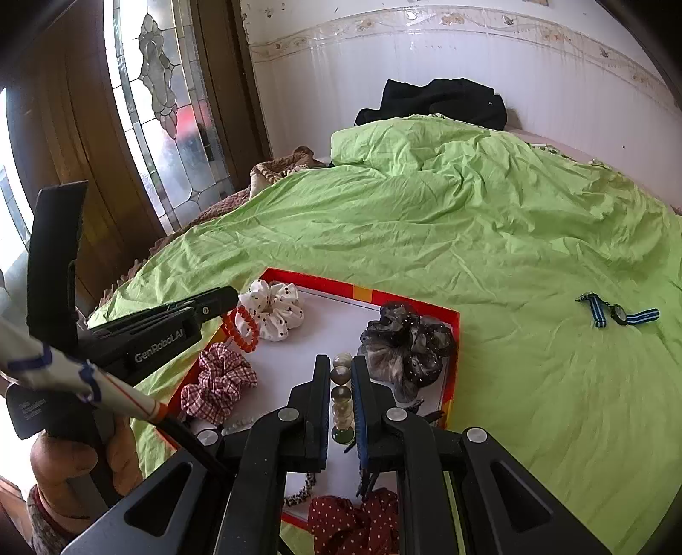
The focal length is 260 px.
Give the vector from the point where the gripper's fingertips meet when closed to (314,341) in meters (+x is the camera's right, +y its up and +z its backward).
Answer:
(-0.026, -0.017, -0.172)

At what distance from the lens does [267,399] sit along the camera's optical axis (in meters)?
0.252

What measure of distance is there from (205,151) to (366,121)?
2.112ft

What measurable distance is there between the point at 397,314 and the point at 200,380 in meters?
0.220

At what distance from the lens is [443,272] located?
368mm

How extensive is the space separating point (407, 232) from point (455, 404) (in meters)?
0.304

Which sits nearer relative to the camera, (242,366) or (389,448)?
(389,448)

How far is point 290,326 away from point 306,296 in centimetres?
6.1

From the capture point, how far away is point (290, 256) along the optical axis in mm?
415

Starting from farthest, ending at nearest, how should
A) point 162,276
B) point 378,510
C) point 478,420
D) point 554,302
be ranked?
point 162,276 → point 554,302 → point 478,420 → point 378,510

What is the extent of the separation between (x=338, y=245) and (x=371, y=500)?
359 mm

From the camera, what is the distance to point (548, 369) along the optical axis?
23.1cm

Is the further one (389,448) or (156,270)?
(156,270)

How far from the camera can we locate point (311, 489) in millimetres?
185

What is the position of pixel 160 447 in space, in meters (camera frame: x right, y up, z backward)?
(-0.196, -0.169, -0.206)

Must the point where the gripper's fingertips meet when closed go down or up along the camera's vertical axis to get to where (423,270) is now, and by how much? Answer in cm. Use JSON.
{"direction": "up", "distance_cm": 7.4}

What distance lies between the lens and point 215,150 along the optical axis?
861mm

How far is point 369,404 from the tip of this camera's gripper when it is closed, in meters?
0.045

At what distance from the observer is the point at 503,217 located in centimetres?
41.6

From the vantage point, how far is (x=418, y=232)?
1.443ft

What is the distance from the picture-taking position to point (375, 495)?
162mm

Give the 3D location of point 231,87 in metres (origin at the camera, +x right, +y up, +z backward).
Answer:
(-0.427, 0.844, -0.752)

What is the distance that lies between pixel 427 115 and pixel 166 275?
2.179 ft

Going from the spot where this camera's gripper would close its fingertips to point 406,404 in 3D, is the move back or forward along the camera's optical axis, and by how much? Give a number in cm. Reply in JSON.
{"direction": "forward", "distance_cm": 10.6}

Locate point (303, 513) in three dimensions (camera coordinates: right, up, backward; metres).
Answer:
(-0.028, -0.186, -0.166)

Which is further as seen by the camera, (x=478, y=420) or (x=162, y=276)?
(x=162, y=276)

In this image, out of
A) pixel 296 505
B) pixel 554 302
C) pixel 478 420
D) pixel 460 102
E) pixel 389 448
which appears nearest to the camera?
pixel 389 448
